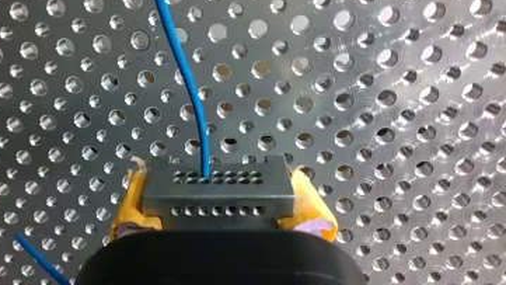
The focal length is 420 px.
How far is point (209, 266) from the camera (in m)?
0.076
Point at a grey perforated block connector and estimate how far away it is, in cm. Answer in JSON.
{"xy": [236, 200], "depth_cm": 11.4}
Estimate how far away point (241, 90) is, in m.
0.221
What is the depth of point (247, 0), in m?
0.202
